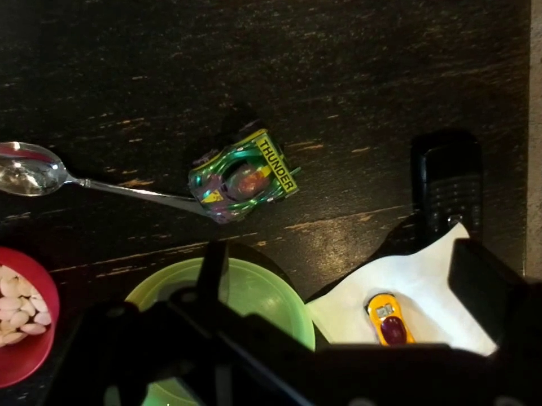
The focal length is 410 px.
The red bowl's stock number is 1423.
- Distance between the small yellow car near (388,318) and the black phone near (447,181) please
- Roughly 135 mm
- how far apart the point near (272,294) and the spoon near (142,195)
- Roughly 146 mm
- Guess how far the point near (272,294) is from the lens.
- Roughly 381 mm
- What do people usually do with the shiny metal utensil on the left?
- It is a spoon, normally used for eating or stirring food.
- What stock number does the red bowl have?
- 1423
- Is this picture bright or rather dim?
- It is rather dim, with much of the scene in shadow.
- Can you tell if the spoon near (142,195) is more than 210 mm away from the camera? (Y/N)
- Y
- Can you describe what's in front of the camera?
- A dark, worn wooden surface holds a metal spoon, two toy cars, a green round dish or lid, a red bowl of white pieces and a black phone-like handset. The smaller car rests on a piece of white paper, and dark gripper parts cover some of the lower area.
